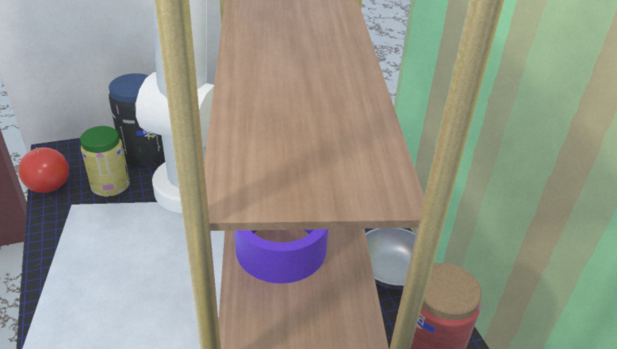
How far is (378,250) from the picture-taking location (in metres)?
0.883

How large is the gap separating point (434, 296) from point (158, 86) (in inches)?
19.40

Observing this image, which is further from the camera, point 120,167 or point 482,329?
point 482,329

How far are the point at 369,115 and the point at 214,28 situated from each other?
0.638m

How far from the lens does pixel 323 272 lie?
1.943ft

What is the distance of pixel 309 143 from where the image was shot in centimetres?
44.8

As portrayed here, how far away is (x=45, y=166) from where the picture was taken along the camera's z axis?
92.1cm

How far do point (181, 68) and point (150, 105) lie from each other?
574 millimetres

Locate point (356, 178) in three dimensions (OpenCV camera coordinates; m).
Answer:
(0.035, 0.003, 0.417)

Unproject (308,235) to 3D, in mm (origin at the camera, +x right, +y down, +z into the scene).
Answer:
(0, 61, 566)

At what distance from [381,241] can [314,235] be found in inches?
13.48

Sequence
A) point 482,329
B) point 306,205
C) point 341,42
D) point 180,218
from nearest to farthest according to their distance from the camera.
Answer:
point 306,205 → point 341,42 → point 180,218 → point 482,329

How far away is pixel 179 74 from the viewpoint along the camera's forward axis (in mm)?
294

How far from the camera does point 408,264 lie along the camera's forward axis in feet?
2.840

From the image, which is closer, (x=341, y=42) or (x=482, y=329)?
(x=341, y=42)

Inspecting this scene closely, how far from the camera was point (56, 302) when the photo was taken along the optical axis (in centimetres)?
78.6

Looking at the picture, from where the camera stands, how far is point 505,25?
88.5 cm
